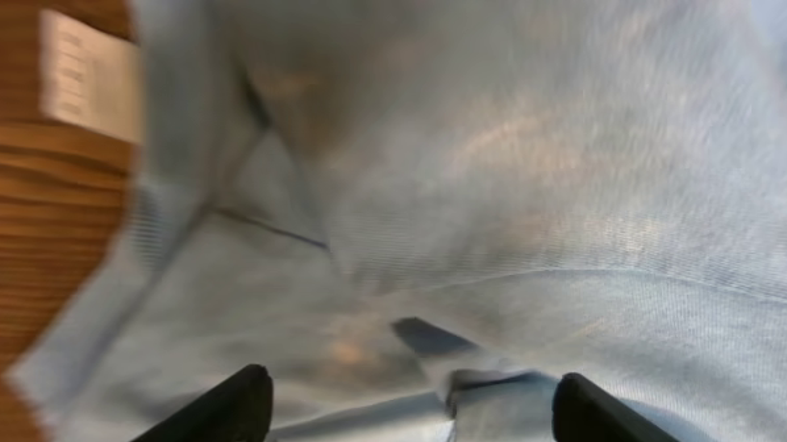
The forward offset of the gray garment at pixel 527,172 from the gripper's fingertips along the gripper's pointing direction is 4.4 cm.
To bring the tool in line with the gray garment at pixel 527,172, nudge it right.
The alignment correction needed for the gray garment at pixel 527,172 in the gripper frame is 3.2 cm to the right and 3.6 cm up.
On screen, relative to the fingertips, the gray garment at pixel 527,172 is higher.
